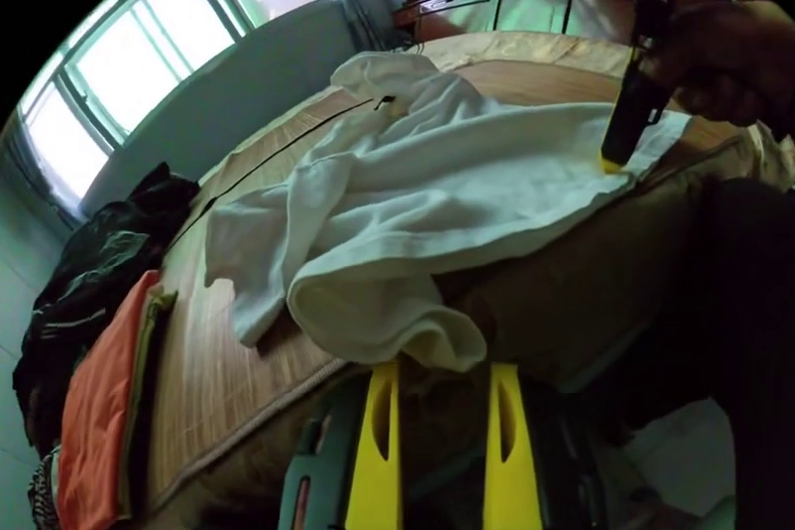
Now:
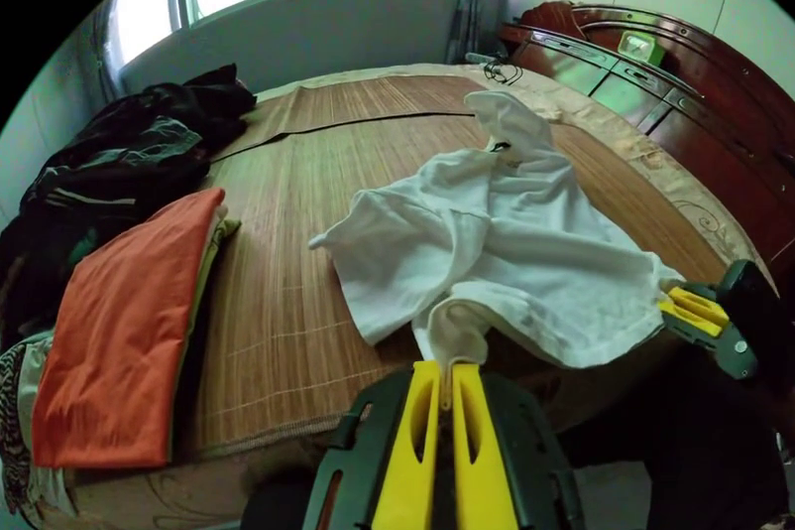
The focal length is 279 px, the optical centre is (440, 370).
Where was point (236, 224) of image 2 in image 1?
[173, 295]
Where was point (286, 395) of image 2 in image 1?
[185, 435]
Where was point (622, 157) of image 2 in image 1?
[544, 62]
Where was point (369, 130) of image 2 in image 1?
[278, 160]
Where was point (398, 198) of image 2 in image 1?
[256, 192]
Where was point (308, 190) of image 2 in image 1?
hidden
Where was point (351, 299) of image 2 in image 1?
[234, 310]
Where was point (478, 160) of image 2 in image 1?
[356, 124]
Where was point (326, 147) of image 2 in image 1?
[242, 193]
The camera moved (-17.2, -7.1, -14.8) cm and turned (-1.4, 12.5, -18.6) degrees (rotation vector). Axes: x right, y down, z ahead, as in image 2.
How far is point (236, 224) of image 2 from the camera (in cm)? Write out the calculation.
Match in image 1: (173, 295)
Lens distortion: too large to triangulate
Depth by eye: about 45.7 cm
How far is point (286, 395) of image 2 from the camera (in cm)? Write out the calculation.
Match in image 1: (185, 435)
Lens distortion: too large to triangulate
Depth by eye: about 32.8 cm
